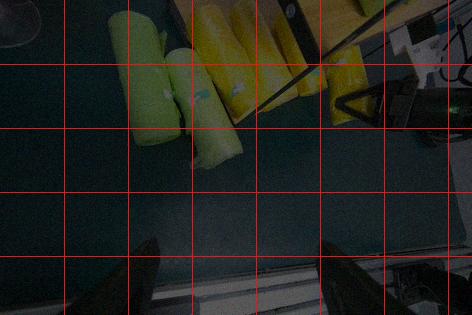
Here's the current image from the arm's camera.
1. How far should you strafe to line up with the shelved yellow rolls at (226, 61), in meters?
left: 0.015 metres
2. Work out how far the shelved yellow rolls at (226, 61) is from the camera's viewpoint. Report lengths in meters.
~0.221 metres
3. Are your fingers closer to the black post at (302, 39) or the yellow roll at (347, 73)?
the black post
